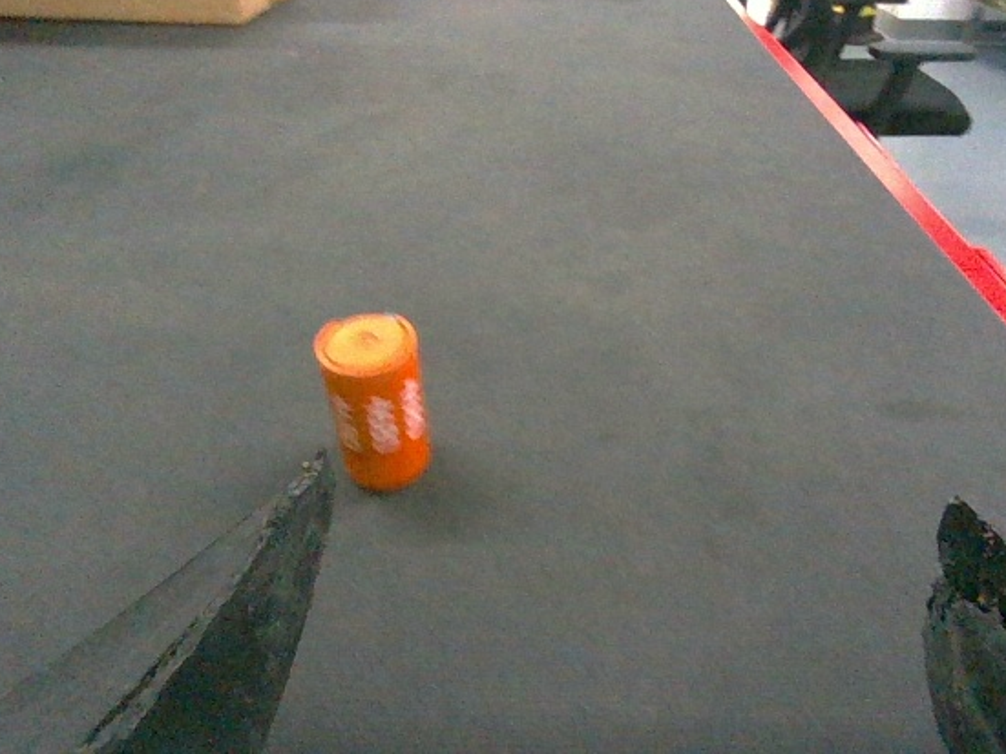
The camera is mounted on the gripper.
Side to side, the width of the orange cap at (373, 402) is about 4.2 cm.
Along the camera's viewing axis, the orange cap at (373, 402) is 32.7 cm out.
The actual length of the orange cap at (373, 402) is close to 8.9 cm.
